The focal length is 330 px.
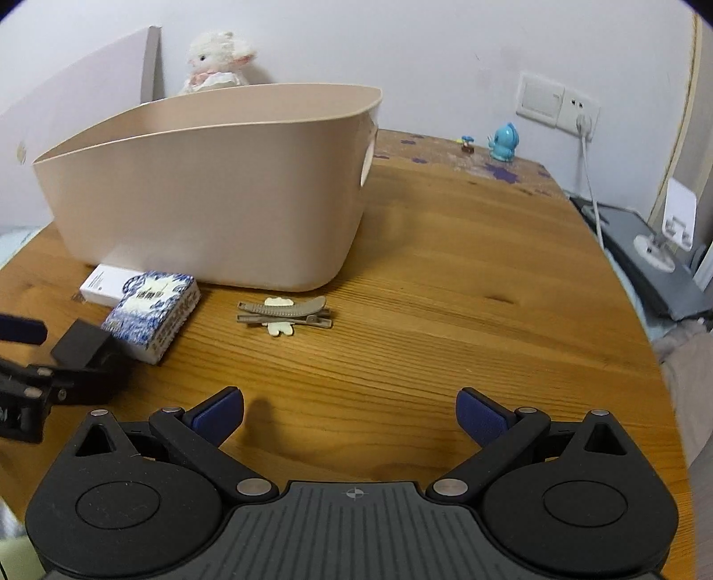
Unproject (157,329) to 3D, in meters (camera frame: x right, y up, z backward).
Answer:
(-0.116, -0.009, -0.171)

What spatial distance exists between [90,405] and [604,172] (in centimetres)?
84.6

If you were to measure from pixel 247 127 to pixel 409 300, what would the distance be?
15.1 cm

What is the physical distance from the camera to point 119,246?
0.20 metres

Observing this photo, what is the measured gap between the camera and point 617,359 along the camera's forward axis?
0.19 m

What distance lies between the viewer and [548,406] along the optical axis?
0.17m

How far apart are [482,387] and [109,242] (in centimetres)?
27.4

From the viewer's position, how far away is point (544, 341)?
20.5 cm

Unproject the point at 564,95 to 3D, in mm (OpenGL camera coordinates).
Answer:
(394, 411, -431)

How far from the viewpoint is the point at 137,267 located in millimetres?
211

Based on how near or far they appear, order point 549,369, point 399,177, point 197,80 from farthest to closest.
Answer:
point 197,80
point 399,177
point 549,369

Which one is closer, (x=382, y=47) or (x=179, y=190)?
(x=179, y=190)

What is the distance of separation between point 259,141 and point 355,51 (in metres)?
0.54

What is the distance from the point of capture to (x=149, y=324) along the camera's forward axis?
0.17m

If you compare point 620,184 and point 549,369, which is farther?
point 620,184

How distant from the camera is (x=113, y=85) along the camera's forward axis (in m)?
0.50

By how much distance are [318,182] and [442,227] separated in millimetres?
177

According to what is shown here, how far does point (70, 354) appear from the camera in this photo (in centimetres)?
13.6

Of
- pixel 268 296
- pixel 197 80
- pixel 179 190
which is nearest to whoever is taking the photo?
pixel 179 190

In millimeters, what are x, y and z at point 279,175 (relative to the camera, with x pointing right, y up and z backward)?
(-37, 68, -151)

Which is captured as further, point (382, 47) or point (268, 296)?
point (382, 47)

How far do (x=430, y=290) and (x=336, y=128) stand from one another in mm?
134

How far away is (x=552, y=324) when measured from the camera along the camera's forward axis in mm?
218
